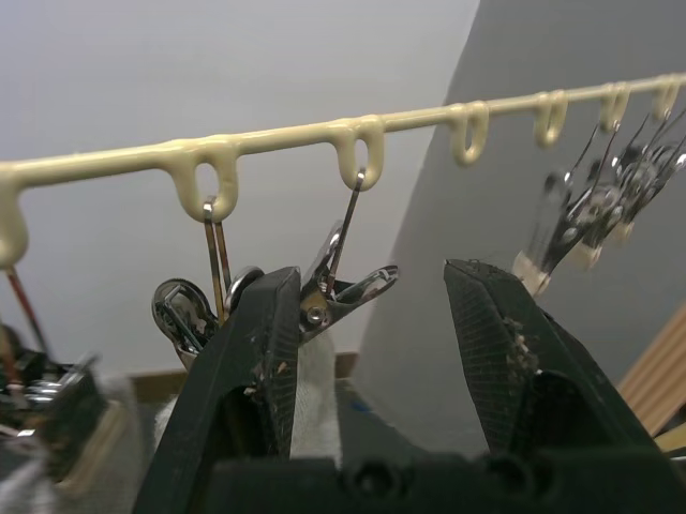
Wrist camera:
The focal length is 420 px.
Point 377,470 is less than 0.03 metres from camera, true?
No.
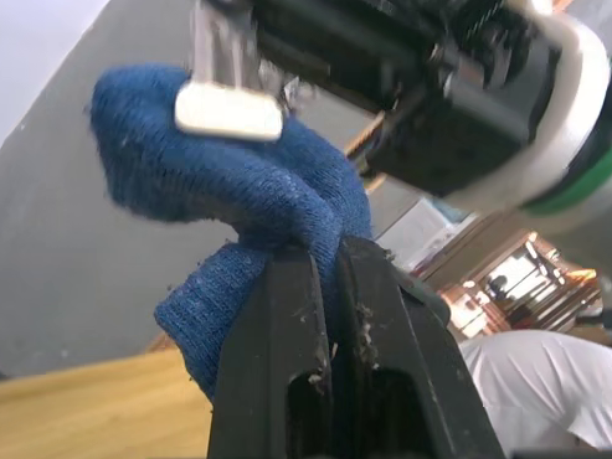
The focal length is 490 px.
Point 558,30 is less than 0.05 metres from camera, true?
No.
